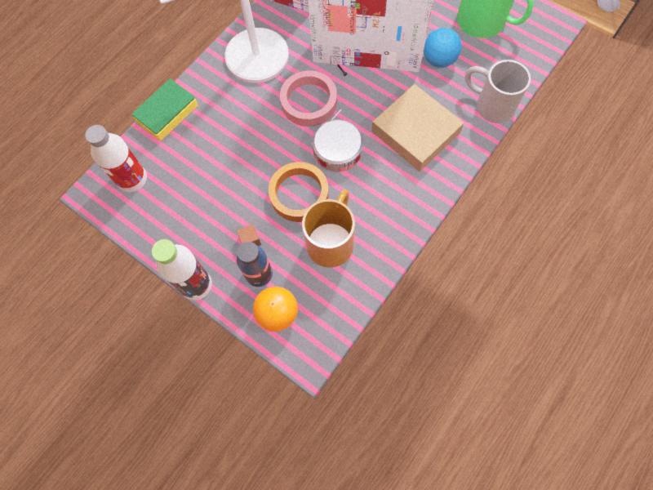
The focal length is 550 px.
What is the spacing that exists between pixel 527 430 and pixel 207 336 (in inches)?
37.80

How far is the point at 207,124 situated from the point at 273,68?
158mm

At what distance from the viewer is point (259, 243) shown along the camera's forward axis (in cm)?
87.6

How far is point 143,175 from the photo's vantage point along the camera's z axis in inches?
36.10

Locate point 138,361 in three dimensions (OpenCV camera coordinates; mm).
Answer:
(-560, 347, 1624)

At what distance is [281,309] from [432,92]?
482mm

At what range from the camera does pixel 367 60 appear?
0.976 metres

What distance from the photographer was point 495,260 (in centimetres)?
169.6

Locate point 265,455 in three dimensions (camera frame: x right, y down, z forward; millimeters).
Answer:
(-170, 588, 1525)

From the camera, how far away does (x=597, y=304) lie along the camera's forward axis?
1640 millimetres

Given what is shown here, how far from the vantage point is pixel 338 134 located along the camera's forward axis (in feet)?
2.986

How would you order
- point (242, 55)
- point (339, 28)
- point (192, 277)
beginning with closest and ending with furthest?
point (192, 277)
point (339, 28)
point (242, 55)

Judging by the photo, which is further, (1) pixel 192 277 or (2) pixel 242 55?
(2) pixel 242 55

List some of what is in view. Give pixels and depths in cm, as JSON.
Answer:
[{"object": "mug", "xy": [330, 231], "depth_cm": 88.5}, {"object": "bottle", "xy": [181, 269], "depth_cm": 74.1}, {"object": "block", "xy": [249, 234], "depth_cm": 86.1}]

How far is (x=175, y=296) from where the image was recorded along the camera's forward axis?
1689mm

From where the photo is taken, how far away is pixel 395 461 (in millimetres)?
1508

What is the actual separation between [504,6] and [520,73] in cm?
13.5

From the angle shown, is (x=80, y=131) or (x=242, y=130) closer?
(x=242, y=130)
